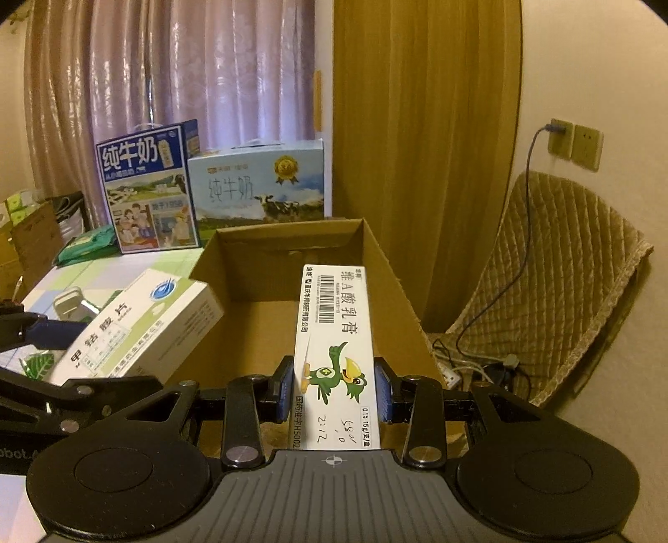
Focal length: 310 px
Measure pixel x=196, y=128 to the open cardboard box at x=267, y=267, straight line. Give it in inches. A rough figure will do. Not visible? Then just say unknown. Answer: 15
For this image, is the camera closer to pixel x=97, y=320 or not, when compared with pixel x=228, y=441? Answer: no
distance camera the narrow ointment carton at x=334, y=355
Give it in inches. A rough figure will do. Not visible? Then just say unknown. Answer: 5
